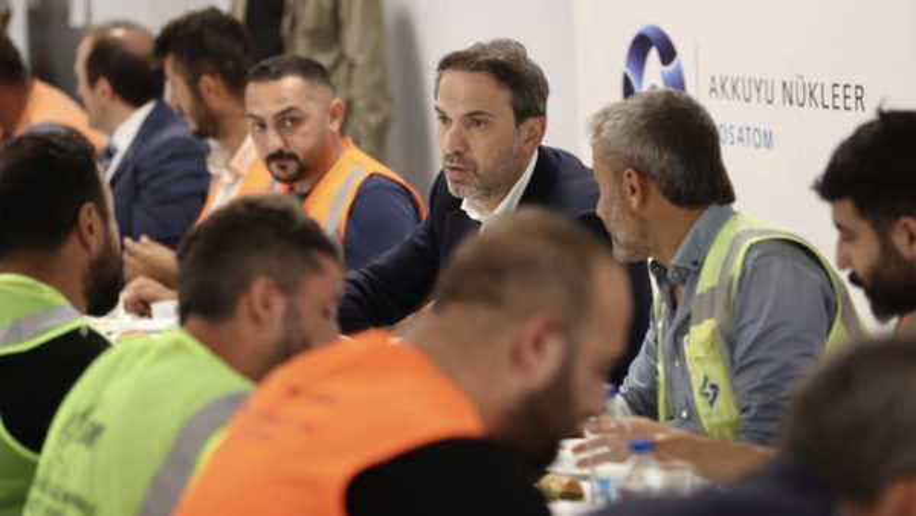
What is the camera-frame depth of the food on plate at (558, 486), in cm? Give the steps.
Opposite edges: (538, 487), (582, 486)
Actual size across the line of sight ≈ 7.8 cm
Size in pixels = sqrt((582 - 538)^2 + (487 - 486)^2) = 44 px
Focal length ≈ 3040 px
Depth = focal length * actual size / size in pixels = 3040 * 7.8 / 44 = 538.9 cm
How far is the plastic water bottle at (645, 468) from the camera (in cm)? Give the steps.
Opposite edges: (642, 437), (642, 497)
Actual size across the line of sight ≈ 10.2 cm
Size in pixels = 497 - 437 = 60 px
Depth = focal length * actual size / size in pixels = 3040 * 10.2 / 60 = 516.8 cm
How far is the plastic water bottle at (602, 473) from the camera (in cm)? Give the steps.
Opposite edges: (616, 386), (593, 506)
Actual size across the line of sight ≈ 22.1 cm
Size in pixels = sqrt((616 - 593)^2 + (506 - 386)^2) = 122 px
Depth = focal length * actual size / size in pixels = 3040 * 22.1 / 122 = 550.7 cm
